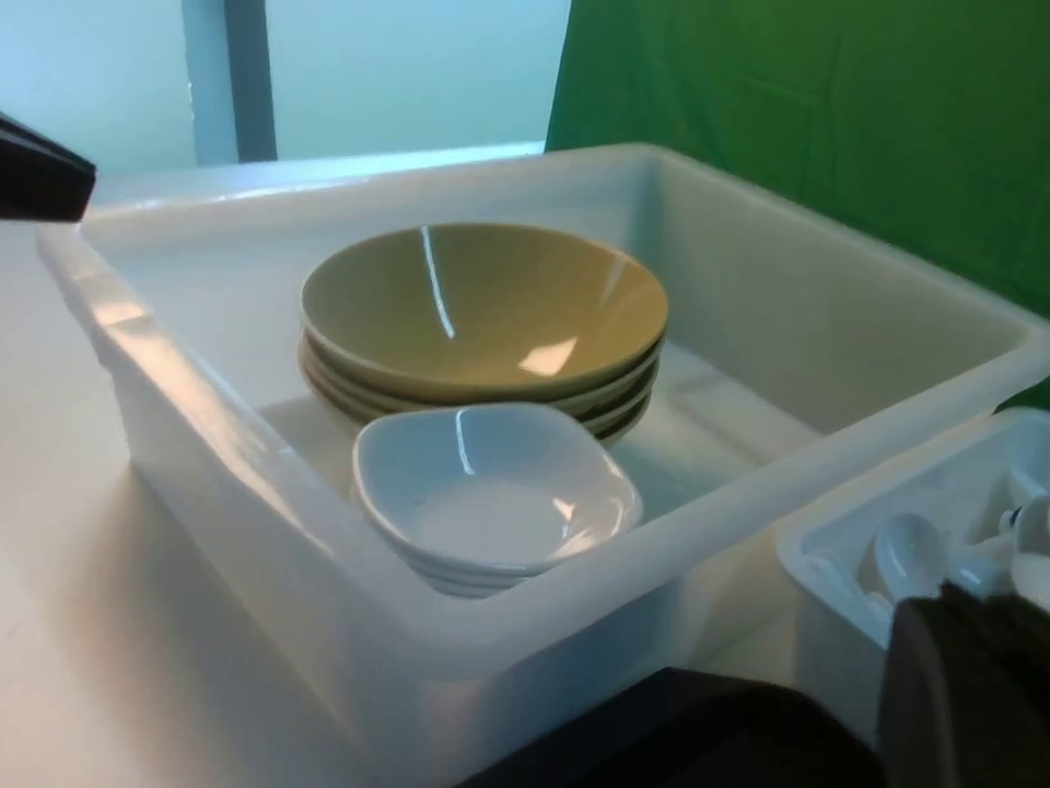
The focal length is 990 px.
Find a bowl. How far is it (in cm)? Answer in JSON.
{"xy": [466, 313], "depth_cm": 67.8}
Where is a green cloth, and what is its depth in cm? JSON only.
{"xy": [1035, 135], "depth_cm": 65.6}
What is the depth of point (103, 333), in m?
0.46
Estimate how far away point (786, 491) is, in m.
0.45
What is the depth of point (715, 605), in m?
0.52
